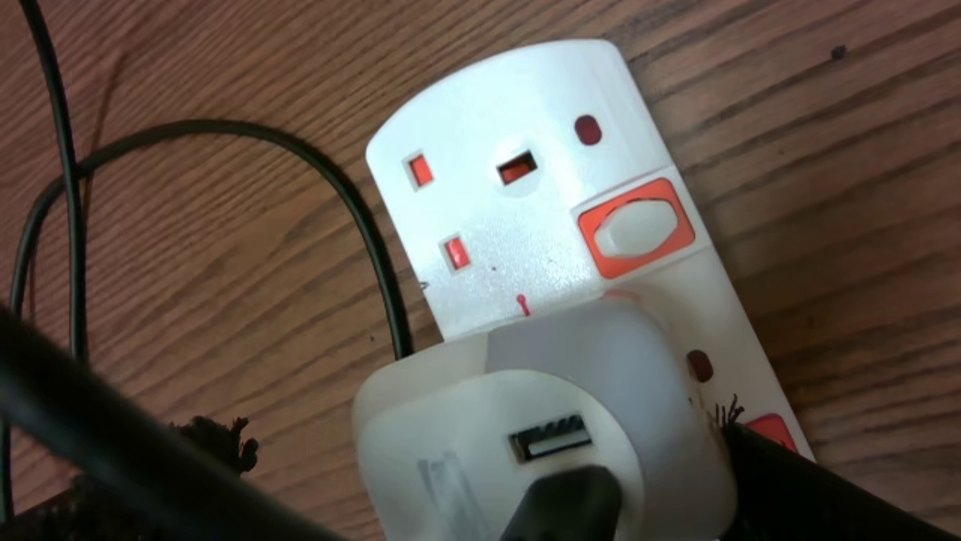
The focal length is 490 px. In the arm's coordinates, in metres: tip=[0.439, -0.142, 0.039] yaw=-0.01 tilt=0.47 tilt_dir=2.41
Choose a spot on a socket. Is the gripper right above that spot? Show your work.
Socket: at (511, 166)
Going straight down, the gripper lands at: (475, 447)
Gap right in the picture ≈ -0.001 m
Gap up in the picture ≈ 0.056 m
Picture right, in the arm's axes = (cos(yaw), sin(yaw)) = (cos(-0.01), sin(-0.01)) = (1.000, -0.010)
Picture up, in the arm's axes = (-sin(yaw), cos(yaw)) = (0.010, 1.000)
Move = gap right × picture right + gap up × picture up = -0.001 × (1.000, -0.010) + 0.056 × (0.010, 1.000) = (0.000, 0.056) m
New position = tip + move = (0.439, -0.142) + (0.000, 0.056) = (0.439, -0.086) m
Distance to move = √(0.000² + 0.056²) = 0.056 m
Lined up (within 0.02 m)? 0.056 ≥ 0.02, so no
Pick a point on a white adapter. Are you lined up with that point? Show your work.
White adapter: at (524, 414)
Going straight down, the gripper lands at: (475, 447)
Gap right in the picture ≈ 0.013 m
Gap up in the picture ≈ 0.013 m
Picture right, in the arm's axes = (cos(yaw), sin(yaw)) = (cos(-0.01), sin(-0.01)) = (1.000, -0.010)
Picture up, in the arm's axes = (-sin(yaw), cos(yaw)) = (0.010, 1.000)
Move = gap right × picture right + gap up × picture up = 0.013 × (1.000, -0.010) + 0.013 × (0.010, 1.000) = (0.013, 0.013) m
New position = tip + move = (0.439, -0.142) + (0.013, 0.013) = (0.452, -0.129) m
Distance to move = √(0.013² + 0.013²) = 0.018 m
Lined up (within 0.02 m)? 0.018 < 0.02, so yes
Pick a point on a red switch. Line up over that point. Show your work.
Red switch: at (634, 227)
Going straight down, the gripper lands at: (475, 447)
Gap right in the picture ≈ 0.027 m
Gap up in the picture ≈ 0.042 m
Picture right, in the arm's axes = (cos(yaw), sin(yaw)) = (cos(-0.01), sin(-0.01)) = (1.000, -0.010)
Picture up, in the arm's axes = (-sin(yaw), cos(yaw)) = (0.010, 1.000)
Move = gap right × picture right + gap up × picture up = 0.027 × (1.000, -0.010) + 0.042 × (0.010, 1.000) = (0.027, 0.042) m
New position = tip + move = (0.439, -0.142) + (0.027, 0.042) = (0.466, -0.100) m
Distance to move = √(0.027² + 0.042²) = 0.050 m
Lined up to begin with (within 0.02 m)? 0.050 ≥ 0.02, so no
